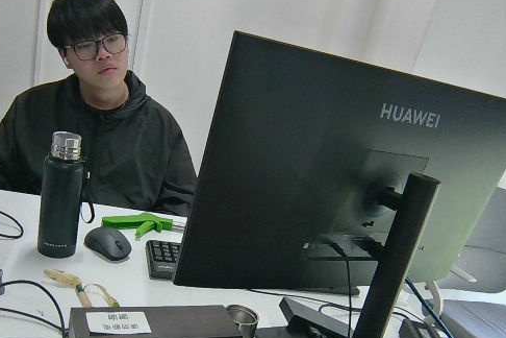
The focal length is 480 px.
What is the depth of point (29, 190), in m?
1.297
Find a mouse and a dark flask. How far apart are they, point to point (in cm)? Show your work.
Mouse: at (106, 241), depth ~ 94.5 cm
Dark flask: at (62, 167), depth ~ 83.4 cm
Difference in the image plane ~ 13.9 cm
Depth difference = 94.5 - 83.4 = 11.1 cm
Straight-line distance = sqrt(difference in the image plane**2 + depth difference**2) = sqrt(13.9**2 + 11.1**2) = 17.8 cm
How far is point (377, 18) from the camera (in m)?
1.952
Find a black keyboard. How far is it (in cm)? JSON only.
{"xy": [161, 251], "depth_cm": 97.4}
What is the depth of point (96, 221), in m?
1.086
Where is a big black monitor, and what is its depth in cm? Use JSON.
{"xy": [314, 130], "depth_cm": 57.8}
